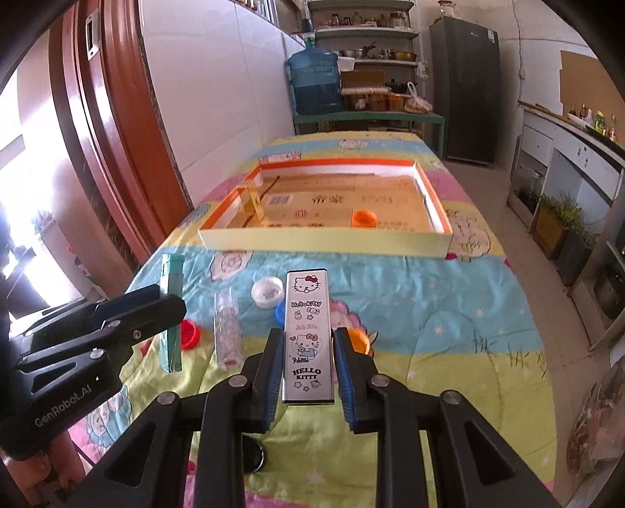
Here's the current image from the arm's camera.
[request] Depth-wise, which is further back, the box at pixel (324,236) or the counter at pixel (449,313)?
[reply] The box.
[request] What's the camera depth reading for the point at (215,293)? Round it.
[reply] 24 centimeters.
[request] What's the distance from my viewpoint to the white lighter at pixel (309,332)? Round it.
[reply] 12 centimeters.
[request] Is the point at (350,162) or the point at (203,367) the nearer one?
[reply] The point at (203,367).
